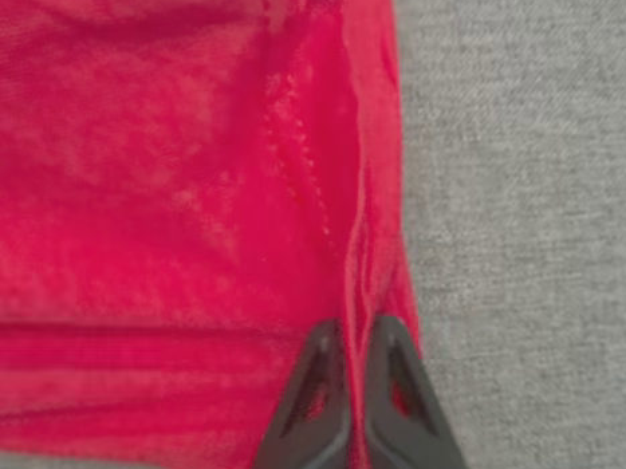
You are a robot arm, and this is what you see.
In the real scene, the point at (107, 449) and the point at (299, 251) are separated by 4.4 centimetres, point to point.
As far as I can tell, the point at (392, 28) is 12.1 centimetres from the camera.
The point at (106, 39) lies at roughly 11.7 centimetres from the camera.
Measured from the camera, the point at (107, 449) is 10.4 centimetres away.
Straight-line distance, the point at (106, 39) to the point at (590, 327): 9.7 centimetres.
The range from the camera to the point at (47, 56) is 11.6 centimetres.
In this image, the depth of the point at (299, 251) is roughly 10.9 centimetres.
